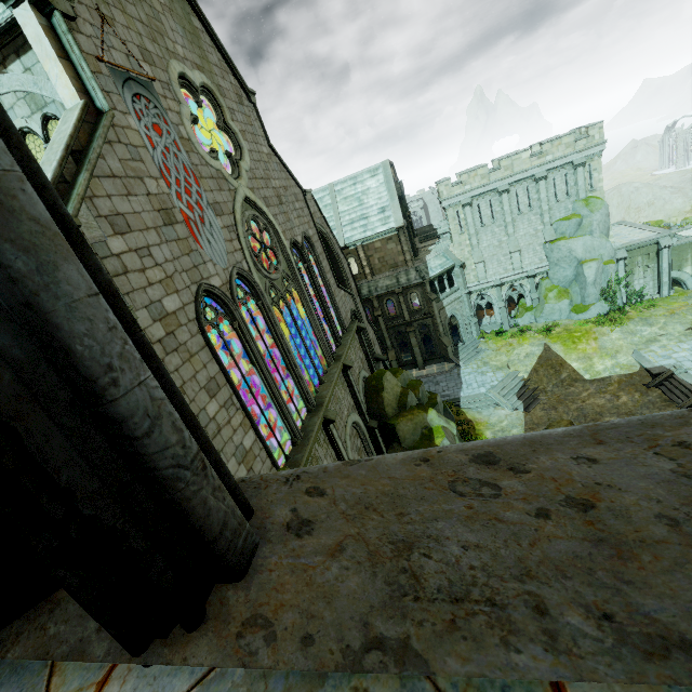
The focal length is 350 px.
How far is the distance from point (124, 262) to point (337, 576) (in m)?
9.17

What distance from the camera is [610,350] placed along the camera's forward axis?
29.0m

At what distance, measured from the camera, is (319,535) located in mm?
1134

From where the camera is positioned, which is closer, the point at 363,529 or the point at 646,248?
the point at 363,529

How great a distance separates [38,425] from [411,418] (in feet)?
70.8

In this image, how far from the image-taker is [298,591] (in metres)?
0.99

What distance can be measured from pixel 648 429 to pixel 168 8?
18.4 meters

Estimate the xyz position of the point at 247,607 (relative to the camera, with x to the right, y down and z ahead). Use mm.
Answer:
(-286, 755, 1000)

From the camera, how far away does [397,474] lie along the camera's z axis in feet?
4.12

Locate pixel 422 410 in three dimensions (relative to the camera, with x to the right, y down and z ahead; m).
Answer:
(4.98, 4.20, 22.61)

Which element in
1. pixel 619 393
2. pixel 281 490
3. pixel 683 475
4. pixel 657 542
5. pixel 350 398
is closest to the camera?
pixel 657 542

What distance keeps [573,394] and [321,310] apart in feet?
71.2

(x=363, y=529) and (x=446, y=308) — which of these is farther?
(x=446, y=308)

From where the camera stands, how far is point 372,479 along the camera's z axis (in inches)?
50.2

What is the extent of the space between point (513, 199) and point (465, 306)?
11.0 metres

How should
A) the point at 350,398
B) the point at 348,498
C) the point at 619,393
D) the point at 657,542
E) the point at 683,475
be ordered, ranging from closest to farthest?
1. the point at 657,542
2. the point at 683,475
3. the point at 348,498
4. the point at 350,398
5. the point at 619,393

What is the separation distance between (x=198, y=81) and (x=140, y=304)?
10.3 meters

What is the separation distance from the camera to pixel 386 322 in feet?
119

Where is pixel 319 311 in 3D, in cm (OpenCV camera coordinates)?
(-159, -204, 2075)

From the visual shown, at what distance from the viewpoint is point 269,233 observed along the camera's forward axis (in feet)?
52.7

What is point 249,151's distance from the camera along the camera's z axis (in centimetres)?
1602

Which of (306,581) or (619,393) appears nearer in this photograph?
(306,581)

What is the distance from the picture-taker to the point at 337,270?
26516 millimetres
